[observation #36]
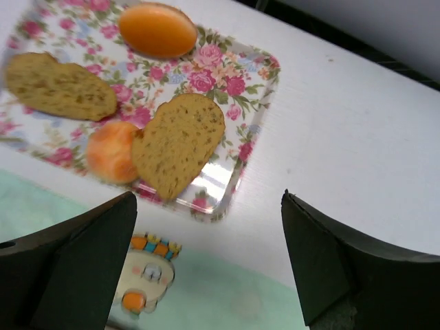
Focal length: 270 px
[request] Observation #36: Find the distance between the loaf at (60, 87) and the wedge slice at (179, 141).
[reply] 0.135 m.
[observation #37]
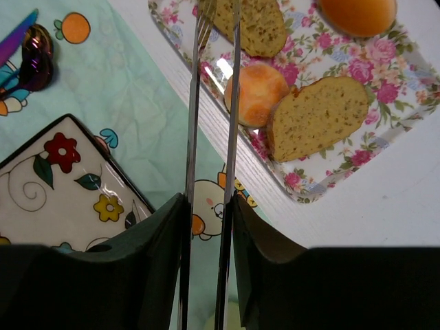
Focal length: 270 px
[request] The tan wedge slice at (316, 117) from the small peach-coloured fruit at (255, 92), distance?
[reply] 0.065 m.
